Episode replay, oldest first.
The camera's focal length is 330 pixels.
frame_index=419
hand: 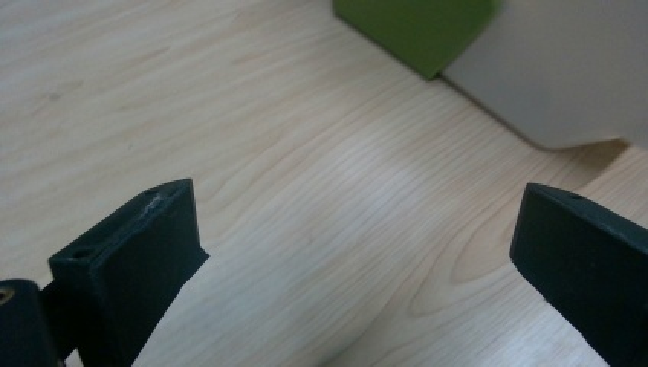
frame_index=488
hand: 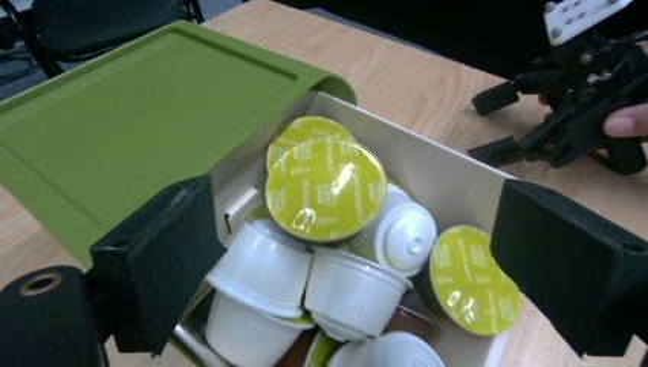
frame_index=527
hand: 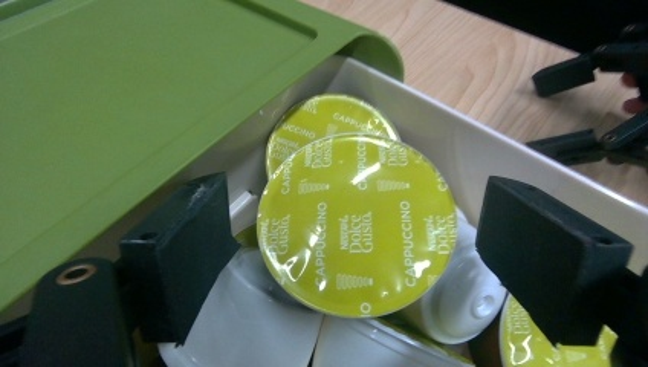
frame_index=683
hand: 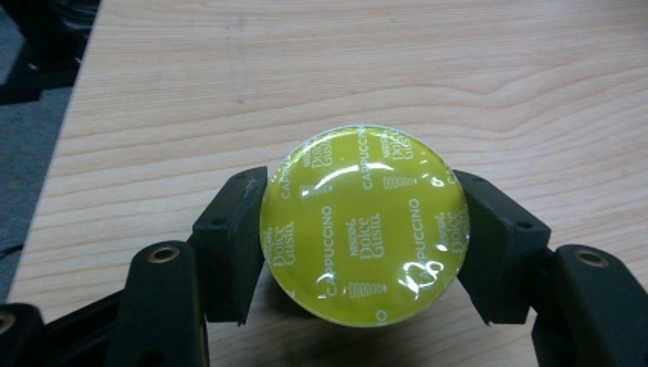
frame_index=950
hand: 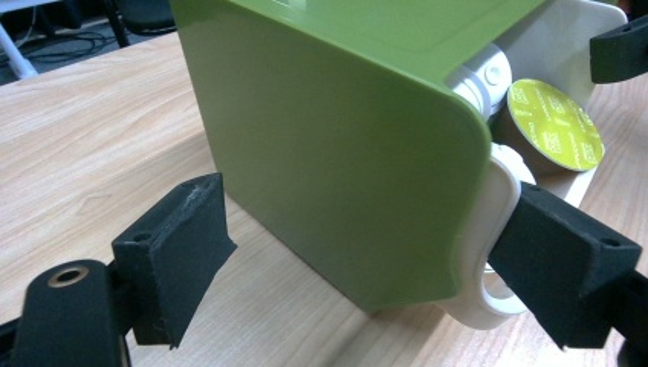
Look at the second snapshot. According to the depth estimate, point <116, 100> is 174 mm from the camera.
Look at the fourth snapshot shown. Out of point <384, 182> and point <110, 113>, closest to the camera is point <384, 182>.
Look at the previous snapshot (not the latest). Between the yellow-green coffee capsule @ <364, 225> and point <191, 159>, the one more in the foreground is the yellow-green coffee capsule @ <364, 225>.
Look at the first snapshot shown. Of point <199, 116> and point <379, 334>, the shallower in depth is point <379, 334>.
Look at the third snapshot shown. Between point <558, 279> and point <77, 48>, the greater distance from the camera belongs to point <77, 48>.
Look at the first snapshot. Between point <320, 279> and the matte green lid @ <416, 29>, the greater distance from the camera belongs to the matte green lid @ <416, 29>.
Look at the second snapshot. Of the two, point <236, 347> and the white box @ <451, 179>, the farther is the white box @ <451, 179>.
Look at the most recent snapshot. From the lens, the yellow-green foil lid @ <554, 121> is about 162 mm away.
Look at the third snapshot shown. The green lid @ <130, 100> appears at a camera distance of 104 mm.
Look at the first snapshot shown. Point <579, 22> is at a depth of 154 mm.
